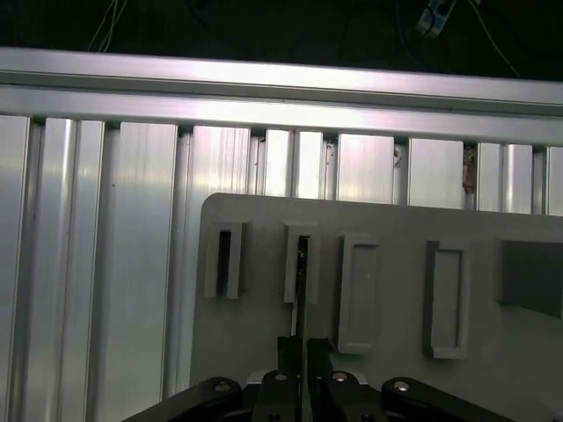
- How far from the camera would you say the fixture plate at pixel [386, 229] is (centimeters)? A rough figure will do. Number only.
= 18
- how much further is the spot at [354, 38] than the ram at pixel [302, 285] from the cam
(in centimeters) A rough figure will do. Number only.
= 87
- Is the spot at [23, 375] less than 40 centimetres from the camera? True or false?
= true
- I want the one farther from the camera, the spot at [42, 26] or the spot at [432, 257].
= spot at [42, 26]
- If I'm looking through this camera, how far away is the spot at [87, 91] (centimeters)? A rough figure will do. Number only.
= 19
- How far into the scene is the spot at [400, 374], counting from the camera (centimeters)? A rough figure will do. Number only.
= 18
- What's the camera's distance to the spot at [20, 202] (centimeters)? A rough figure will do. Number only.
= 19
